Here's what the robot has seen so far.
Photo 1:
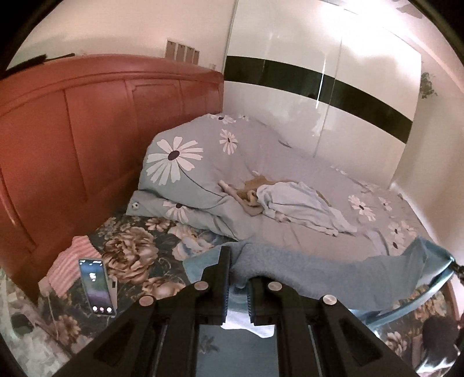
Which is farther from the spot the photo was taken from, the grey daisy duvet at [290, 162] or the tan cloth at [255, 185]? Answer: the grey daisy duvet
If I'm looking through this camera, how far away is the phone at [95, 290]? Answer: roughly 301 millimetres
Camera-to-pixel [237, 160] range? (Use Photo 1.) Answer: roughly 815 millimetres
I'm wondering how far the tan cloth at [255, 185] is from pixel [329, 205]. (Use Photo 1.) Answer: roughly 404 millimetres
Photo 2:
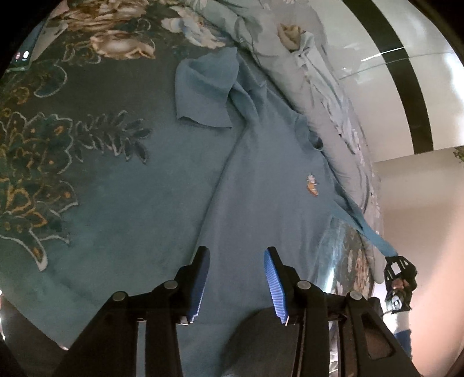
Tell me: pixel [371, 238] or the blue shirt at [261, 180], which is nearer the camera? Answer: the blue shirt at [261, 180]
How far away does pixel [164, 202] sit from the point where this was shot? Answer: roughly 192 millimetres
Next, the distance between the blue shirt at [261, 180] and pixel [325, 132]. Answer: roughly 296 millimetres
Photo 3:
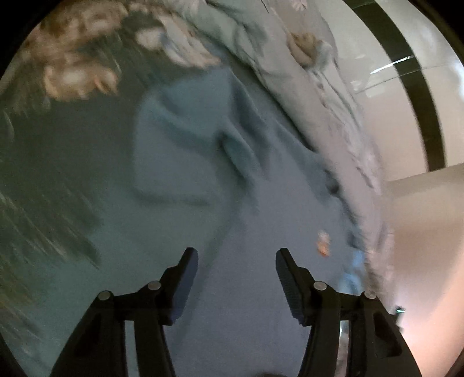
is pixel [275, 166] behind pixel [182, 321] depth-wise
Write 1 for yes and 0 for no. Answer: 1
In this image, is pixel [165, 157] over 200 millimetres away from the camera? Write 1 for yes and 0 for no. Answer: 0
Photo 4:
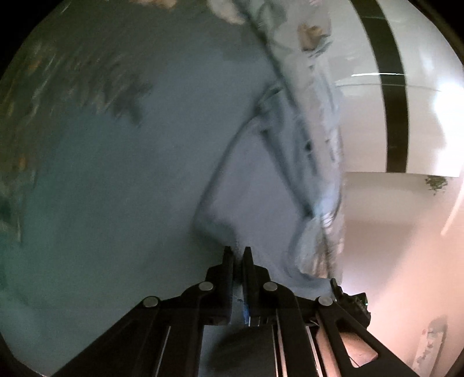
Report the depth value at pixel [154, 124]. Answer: roughly 122 millimetres
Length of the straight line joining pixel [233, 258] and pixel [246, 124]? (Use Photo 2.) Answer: roughly 217 millimetres
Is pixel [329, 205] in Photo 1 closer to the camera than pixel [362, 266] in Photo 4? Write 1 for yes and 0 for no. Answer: 1
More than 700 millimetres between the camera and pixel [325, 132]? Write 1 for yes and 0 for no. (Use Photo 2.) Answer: 0
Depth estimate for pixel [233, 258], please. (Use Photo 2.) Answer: roughly 231 millimetres
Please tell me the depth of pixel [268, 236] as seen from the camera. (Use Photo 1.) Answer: roughly 593 millimetres
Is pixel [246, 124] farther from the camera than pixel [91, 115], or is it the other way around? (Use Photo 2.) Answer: pixel [246, 124]
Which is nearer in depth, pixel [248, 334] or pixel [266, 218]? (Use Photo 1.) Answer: pixel [248, 334]
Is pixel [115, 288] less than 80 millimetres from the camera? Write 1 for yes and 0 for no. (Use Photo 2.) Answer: 0
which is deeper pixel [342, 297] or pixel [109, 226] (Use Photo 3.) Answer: pixel [109, 226]
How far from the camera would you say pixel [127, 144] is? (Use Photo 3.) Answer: roughly 152 millimetres
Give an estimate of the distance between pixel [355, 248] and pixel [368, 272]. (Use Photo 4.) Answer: roughly 423 millimetres
